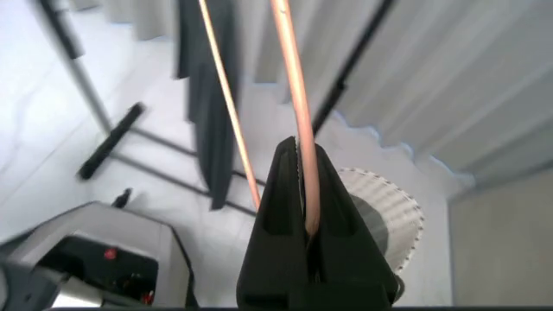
From where the camera stands, is the surface at (372,94) or the surface at (498,28) closer?
The surface at (498,28) sits closer.
Which of the surface at (408,222) and the surface at (196,274) is at the front, depth-wise?
I'd say the surface at (408,222).
Work out whether the surface at (148,196) or the surface at (454,174) is the more distant one.
The surface at (454,174) is the more distant one.
How far is the surface at (434,72) from me, looking through this camera?
I'd say 114.7 cm.
